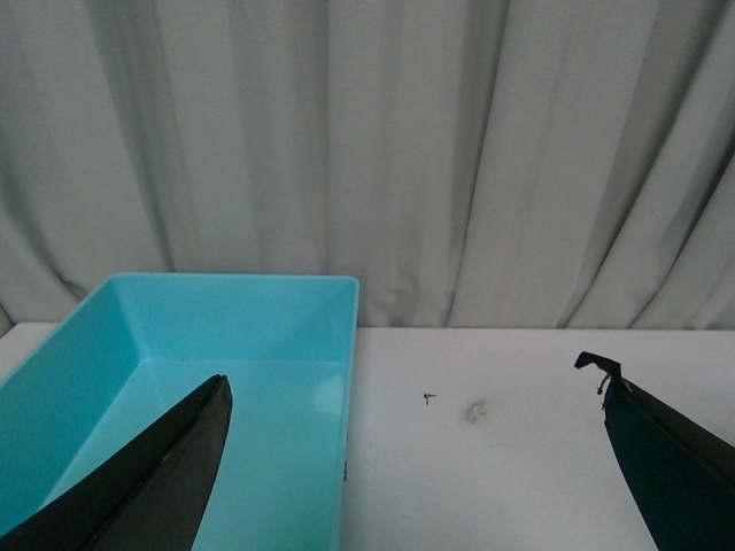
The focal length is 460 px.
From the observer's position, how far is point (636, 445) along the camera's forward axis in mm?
88

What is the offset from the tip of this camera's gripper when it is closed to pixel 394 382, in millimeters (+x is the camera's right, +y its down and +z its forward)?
(19, 81, 364)

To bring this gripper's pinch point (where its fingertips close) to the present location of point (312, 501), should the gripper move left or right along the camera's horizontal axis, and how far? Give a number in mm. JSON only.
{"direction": "left", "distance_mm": 50}

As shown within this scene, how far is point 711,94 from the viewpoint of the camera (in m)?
0.374

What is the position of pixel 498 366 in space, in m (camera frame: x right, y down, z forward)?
(0.141, 0.091, 0.490)

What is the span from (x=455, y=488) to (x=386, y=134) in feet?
0.972

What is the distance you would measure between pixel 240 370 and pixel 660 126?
1.512ft

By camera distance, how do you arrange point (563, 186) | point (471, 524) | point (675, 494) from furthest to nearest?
point (563, 186), point (471, 524), point (675, 494)

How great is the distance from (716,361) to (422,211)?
0.376 m

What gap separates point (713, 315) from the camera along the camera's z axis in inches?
21.08

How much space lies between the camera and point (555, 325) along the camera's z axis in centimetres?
54.2

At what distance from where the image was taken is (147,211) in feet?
1.414

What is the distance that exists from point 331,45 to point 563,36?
0.574 ft

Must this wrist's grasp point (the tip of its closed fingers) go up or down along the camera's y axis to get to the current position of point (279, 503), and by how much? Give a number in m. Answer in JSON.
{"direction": "down", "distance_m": 0.147}

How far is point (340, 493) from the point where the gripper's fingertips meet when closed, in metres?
0.182

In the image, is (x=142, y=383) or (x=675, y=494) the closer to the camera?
(x=675, y=494)

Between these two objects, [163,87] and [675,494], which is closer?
[675,494]

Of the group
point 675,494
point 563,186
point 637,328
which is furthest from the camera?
point 637,328

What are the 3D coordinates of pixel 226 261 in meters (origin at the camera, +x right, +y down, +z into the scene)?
(-0.144, -0.022, 0.471)

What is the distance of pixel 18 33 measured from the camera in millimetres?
349

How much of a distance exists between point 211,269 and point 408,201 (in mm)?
215

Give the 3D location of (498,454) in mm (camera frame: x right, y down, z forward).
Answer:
(114, 148, 393)

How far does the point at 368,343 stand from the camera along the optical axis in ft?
1.701

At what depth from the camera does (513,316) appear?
20.88 inches

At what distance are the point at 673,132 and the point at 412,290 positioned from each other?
0.912 feet

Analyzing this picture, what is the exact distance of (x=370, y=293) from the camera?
502mm

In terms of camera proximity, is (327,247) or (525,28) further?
(327,247)
